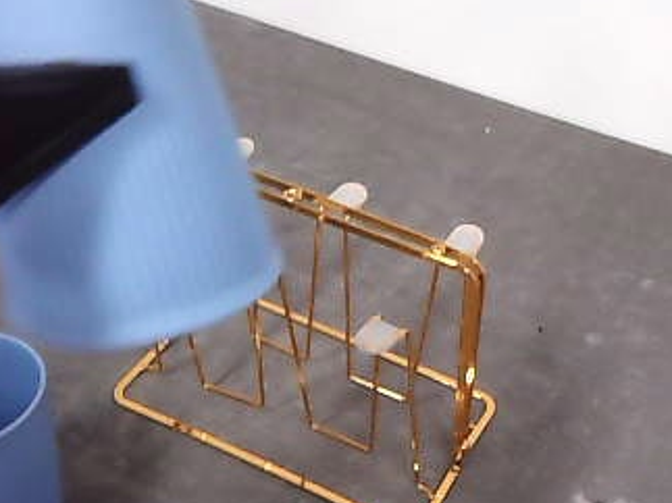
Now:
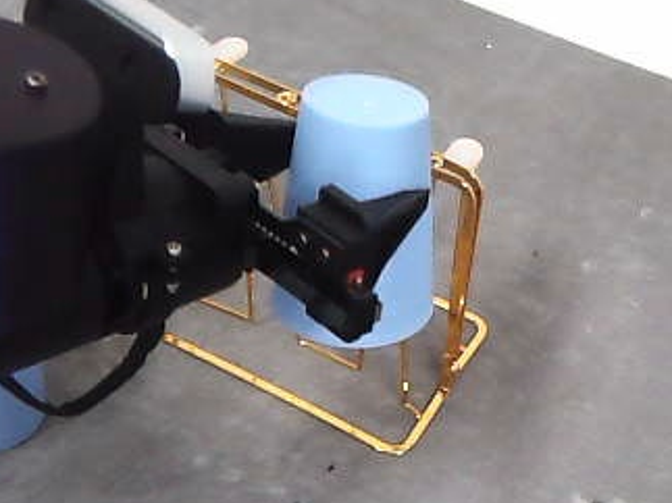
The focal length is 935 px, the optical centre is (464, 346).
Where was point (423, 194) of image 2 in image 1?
moved
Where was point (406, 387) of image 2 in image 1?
[418, 467]
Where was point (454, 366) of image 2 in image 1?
[464, 444]
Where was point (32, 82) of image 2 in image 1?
moved
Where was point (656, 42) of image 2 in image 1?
[649, 119]
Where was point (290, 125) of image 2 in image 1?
moved
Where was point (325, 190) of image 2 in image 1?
moved
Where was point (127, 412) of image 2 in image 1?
out of view
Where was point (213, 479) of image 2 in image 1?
out of view
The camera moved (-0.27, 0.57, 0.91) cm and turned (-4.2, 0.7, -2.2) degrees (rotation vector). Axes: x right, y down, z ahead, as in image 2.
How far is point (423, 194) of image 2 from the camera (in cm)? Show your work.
Same point in image 1: it moved, so can't triangulate
Estimated depth ~ 37.4 cm
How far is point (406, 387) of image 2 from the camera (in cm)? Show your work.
Same point in image 1: (418, 467)
Lens distortion: small
Without the rotation = (418, 467) rotated by (4.2, -0.7, 2.2) degrees = (404, 396)
Shift in y = 396 - 387 = 9 px, too small to triangulate
Estimated depth ~ 58.2 cm
